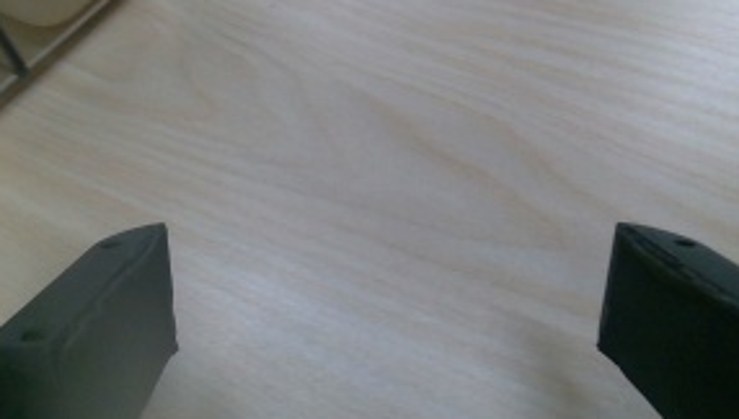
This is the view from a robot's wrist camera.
Euclidean the surface at x=693, y=107–the surface at x=125, y=115 (centimeters): 16
the surface at x=16, y=409 / the surface at x=510, y=166 distance (centimeters): 12
far object the surface at x=510, y=166 vs the surface at x=16, y=409: surface at x=510, y=166
